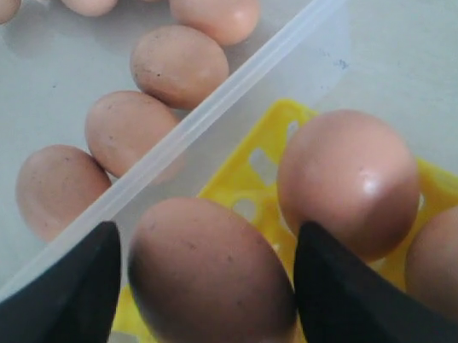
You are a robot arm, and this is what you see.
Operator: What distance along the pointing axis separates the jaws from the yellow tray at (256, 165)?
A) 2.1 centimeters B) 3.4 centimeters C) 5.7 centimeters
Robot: C
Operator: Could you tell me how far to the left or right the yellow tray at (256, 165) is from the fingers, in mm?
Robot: Right: 20 millimeters
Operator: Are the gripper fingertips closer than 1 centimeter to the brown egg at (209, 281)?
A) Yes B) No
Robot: B
